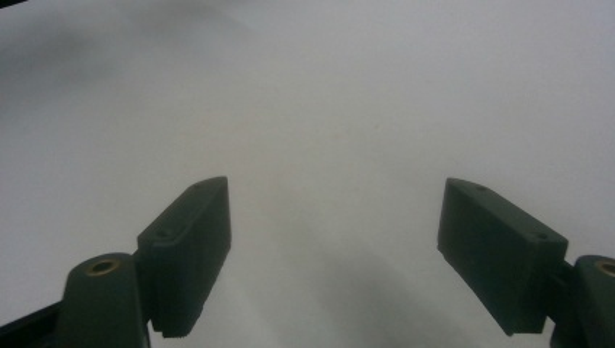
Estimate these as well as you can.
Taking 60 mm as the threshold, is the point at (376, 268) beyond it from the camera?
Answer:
Yes
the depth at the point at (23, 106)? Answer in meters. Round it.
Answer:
About 0.24 m
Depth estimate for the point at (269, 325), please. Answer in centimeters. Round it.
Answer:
About 13 cm
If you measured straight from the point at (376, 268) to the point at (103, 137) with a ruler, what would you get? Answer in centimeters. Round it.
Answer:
About 19 cm
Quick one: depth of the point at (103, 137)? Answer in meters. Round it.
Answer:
About 0.21 m
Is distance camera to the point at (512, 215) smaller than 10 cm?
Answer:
Yes
